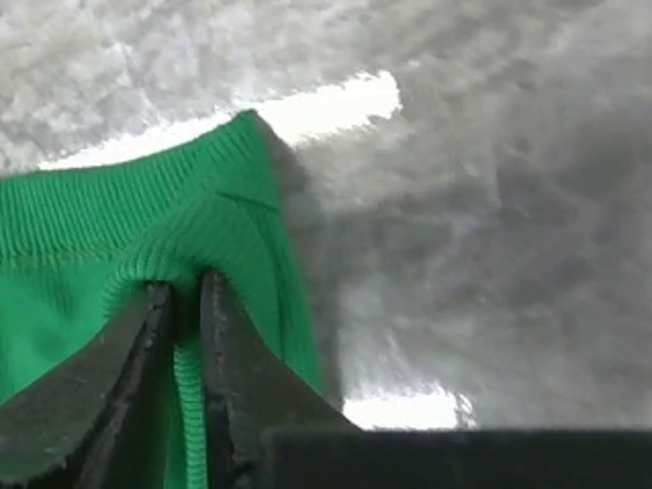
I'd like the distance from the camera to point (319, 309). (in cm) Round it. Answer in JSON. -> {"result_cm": 17}
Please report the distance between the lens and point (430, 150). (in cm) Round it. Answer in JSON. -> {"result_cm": 16}
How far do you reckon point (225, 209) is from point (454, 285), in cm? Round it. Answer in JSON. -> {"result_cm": 5}
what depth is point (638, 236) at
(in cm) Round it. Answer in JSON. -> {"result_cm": 15}
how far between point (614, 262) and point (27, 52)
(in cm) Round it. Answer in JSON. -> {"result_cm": 13}
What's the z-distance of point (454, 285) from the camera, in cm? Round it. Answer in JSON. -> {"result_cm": 17}
